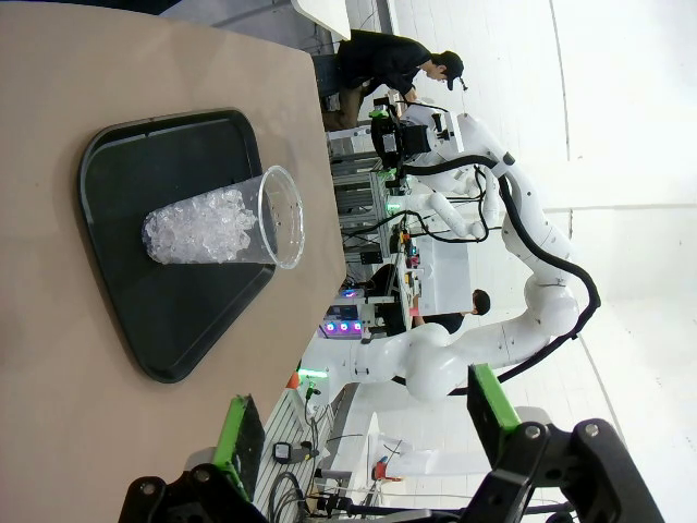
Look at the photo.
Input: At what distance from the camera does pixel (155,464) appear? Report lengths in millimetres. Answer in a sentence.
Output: The range from the camera to pixel (155,464) is 348 millimetres.
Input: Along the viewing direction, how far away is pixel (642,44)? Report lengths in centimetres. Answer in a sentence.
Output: Looking through the camera, pixel (642,44) is about 280.6 centimetres away.
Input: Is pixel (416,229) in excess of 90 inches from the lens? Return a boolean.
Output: true
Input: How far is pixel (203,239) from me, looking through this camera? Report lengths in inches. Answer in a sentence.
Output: Along the camera's viewing axis, pixel (203,239) is 12.9 inches out.
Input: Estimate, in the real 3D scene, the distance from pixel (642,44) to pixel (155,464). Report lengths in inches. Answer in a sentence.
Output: The 3D distance between pixel (642,44) and pixel (155,464) comes to 193.3 inches.
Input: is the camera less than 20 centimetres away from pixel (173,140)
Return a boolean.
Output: false
